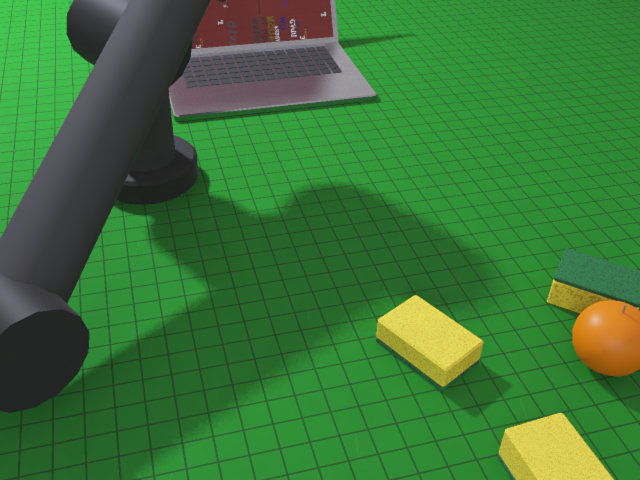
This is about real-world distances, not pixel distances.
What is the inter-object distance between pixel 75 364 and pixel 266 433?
0.596 ft

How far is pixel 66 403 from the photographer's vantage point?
2.223 feet

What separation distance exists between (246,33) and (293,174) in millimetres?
411

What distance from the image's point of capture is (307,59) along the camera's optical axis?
126.7 centimetres

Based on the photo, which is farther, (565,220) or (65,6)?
(65,6)

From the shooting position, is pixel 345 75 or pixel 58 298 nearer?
pixel 58 298

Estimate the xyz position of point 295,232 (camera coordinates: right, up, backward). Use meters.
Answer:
(-0.030, 0.009, -0.895)

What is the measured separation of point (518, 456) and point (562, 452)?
0.118 ft

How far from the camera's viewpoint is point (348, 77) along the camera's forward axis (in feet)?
3.994

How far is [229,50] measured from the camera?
128.6 centimetres

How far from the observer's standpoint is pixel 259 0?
128.2 cm

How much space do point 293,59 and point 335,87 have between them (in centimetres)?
12.5

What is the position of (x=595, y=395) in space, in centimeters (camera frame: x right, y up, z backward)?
(26.8, -15.1, -70.4)

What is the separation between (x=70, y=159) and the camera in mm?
678

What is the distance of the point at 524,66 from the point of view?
4.271 ft

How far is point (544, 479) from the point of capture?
582 mm
